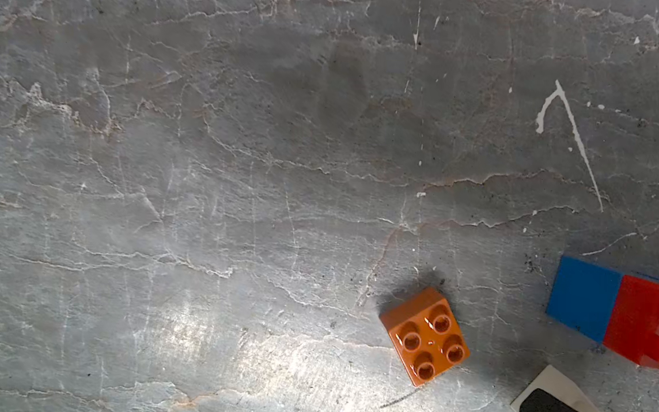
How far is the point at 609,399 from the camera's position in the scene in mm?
217

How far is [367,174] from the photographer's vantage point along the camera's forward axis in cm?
19.1

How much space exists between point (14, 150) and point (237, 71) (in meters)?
0.102

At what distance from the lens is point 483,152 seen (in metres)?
0.197

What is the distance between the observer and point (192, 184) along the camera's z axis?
182 millimetres

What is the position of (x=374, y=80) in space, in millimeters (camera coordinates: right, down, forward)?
(21, -54, 188)

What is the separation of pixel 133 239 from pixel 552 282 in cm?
21.4

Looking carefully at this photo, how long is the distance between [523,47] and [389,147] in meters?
0.080

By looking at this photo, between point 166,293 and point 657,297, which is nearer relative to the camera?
point 657,297

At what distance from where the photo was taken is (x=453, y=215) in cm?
19.8

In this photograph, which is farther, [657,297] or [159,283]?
[159,283]

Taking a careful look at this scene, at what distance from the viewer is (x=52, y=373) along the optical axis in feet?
0.593

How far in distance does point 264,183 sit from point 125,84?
7.2 centimetres

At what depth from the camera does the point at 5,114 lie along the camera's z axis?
171mm

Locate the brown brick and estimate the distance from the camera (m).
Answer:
[425, 335], 0.180 m

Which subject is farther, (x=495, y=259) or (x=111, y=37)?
(x=495, y=259)

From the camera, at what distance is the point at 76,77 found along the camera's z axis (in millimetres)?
173

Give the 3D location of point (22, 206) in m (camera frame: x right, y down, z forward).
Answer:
(-0.137, 0.001, 0.174)
